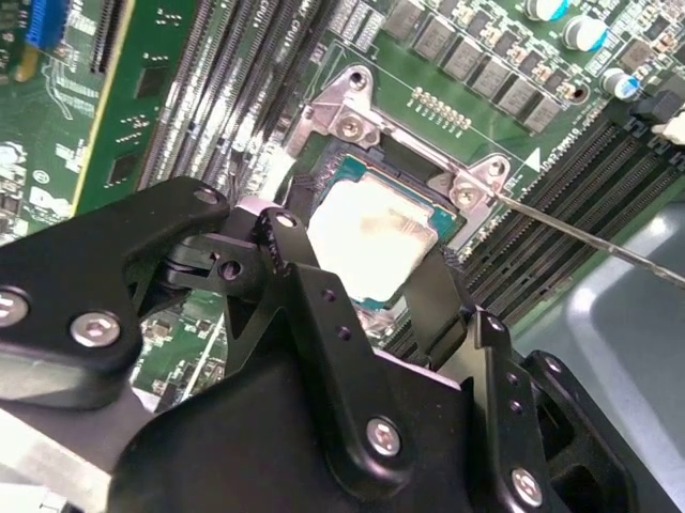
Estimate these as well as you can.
(1) Any idea how far point (562, 190) is from point (106, 48) (centimetres)? Format: JSON
Solution: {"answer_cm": 15.2}
(2) So is point (457, 174) further from the camera than 6 cm, would you say? Format: JSON
Solution: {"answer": true}
(3) Is point (562, 190) nearer the camera than point (386, 31) is? Format: JSON
Solution: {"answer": false}
(4) Which is the far one, point (291, 221) or point (530, 183)? Format: JSON
Solution: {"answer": "point (530, 183)"}
(5) What's the range from the camera to point (590, 108) (centimetres)? Format: JSON
Solution: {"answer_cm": 13.4}
